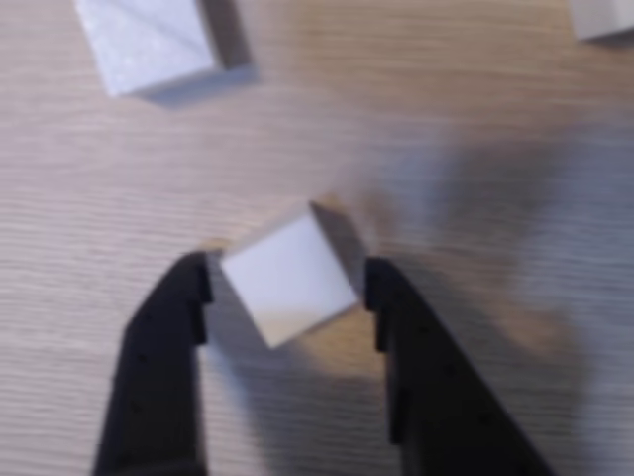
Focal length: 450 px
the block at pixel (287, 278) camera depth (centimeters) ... 11.2
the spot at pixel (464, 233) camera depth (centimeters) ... 13.0
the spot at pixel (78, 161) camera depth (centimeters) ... 11.7
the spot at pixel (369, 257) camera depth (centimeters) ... 12.4
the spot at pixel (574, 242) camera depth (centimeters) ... 13.0
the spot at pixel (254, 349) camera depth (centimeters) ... 13.2
